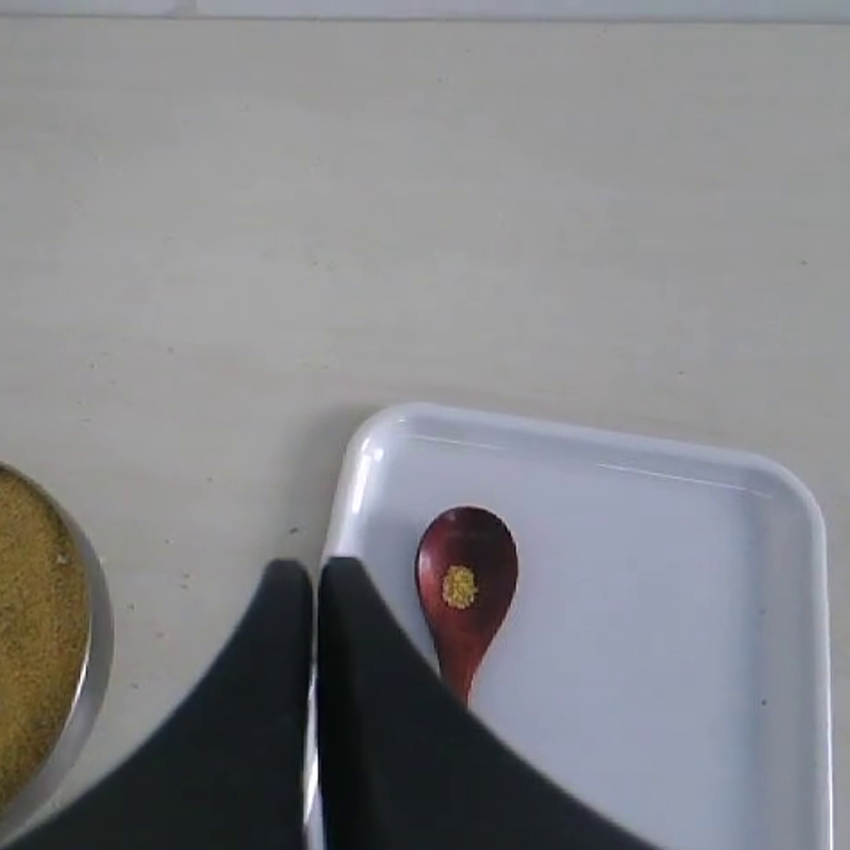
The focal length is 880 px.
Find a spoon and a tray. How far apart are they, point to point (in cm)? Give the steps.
Spoon: pixel (468, 554), depth ≈ 36.9 cm
Tray: pixel (654, 670), depth ≈ 35.1 cm
Offset in the image plane ≈ 8.2 cm
Depth offset = 36.9 − 35.1 = 1.8 cm
Distance = √(offset in the image plane² + depth offset²) = √(8.2² + 1.8²) = 8.4 cm
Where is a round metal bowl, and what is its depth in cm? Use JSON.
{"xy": [15, 820], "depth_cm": 29.6}
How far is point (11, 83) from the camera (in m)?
0.535
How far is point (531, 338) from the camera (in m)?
0.424
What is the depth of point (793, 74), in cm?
47.9
